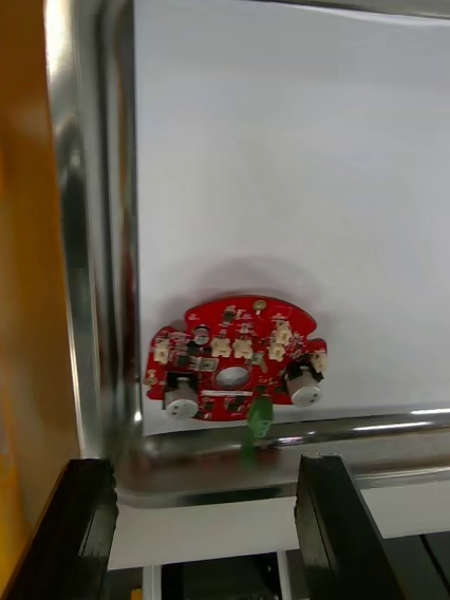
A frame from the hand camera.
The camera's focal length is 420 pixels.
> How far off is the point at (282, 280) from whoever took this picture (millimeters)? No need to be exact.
206 mm
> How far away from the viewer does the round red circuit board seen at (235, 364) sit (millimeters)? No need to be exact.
214 mm
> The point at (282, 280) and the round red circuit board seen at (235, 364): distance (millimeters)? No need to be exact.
49 mm
